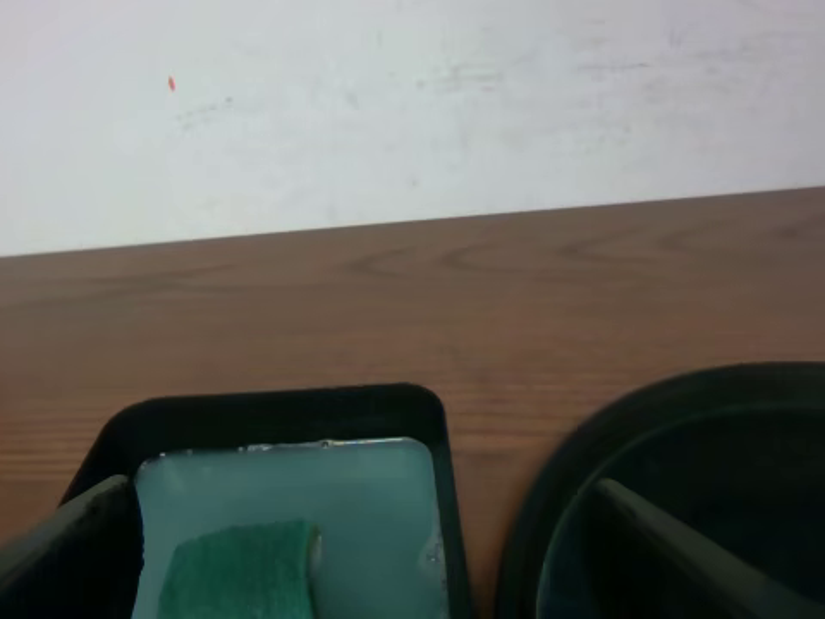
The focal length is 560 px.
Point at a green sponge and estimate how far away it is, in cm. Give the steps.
Position in the image: (238, 573)
Edge pixels: (169, 569), (308, 569)
Size in pixels = 308 - 169 = 139 px
Physical size ≈ 6.1 cm
Depth = focal length × physical size / size in pixels = 560 × 6.1 / 139 = 24.6 cm
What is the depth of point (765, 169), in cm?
57.5
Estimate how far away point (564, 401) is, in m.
0.349
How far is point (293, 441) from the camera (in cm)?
33.0
